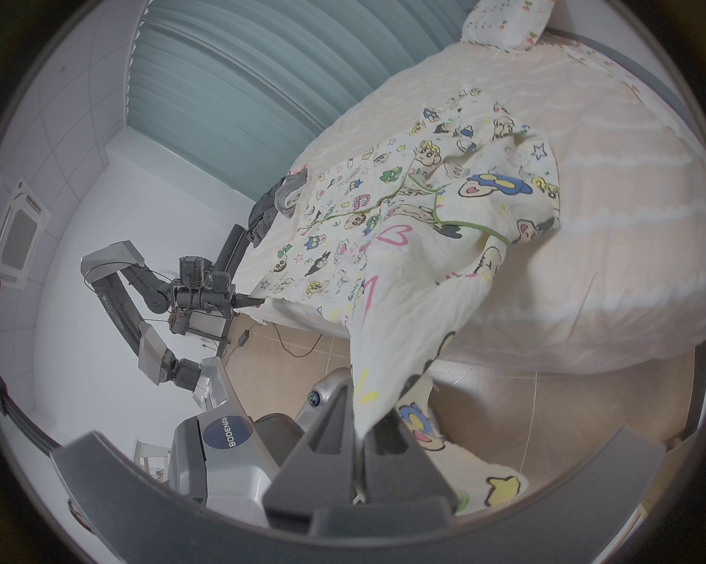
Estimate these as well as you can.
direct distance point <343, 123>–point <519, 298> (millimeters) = 1251
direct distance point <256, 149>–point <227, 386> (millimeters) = 2288
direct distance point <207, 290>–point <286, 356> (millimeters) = 887
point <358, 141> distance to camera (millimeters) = 564
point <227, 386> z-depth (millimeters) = 332
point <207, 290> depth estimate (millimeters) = 387
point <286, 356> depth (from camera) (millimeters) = 1143
